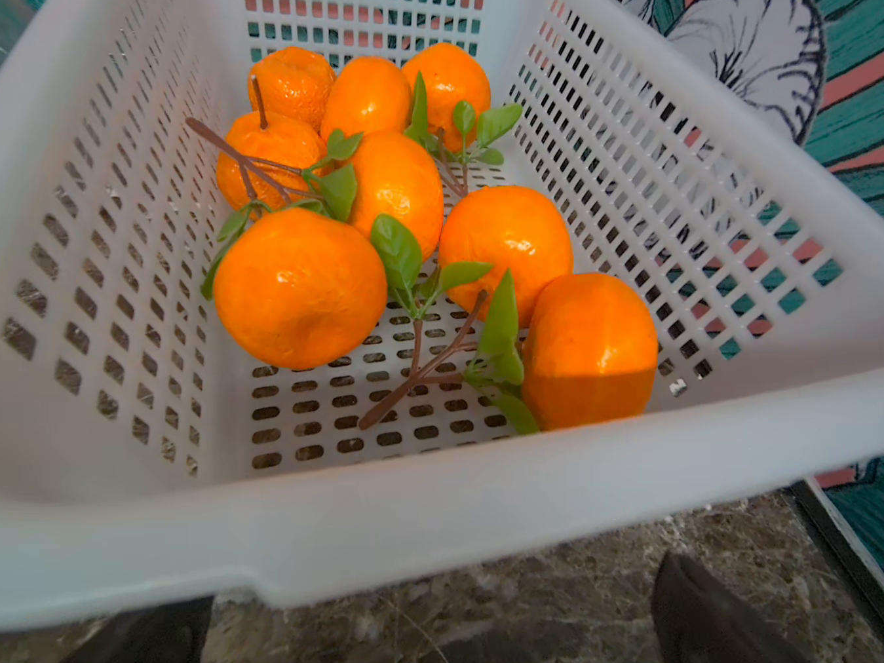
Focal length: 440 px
> Self-check: in my camera frame, up or down to aim at the oranges near column 301, row 288?
Shift up.
> Please say if the oranges near column 301, row 288 is on the left or right of the tool.
For the oranges near column 301, row 288, it's left.
> Question for the scene: gripper goes 9 centimeters ahead in its facing direction — is the oranges near column 301, row 288 still beyond it?
Nope
